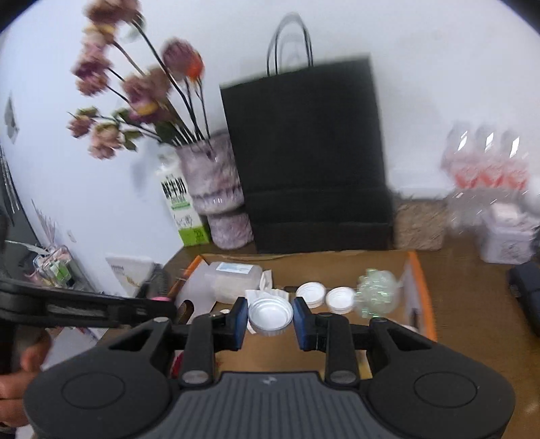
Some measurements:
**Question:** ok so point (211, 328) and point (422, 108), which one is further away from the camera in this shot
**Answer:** point (422, 108)

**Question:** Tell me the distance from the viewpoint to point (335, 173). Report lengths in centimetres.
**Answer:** 36.1

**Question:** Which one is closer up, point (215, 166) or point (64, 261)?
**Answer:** point (215, 166)

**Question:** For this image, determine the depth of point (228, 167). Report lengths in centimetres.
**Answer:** 44.3

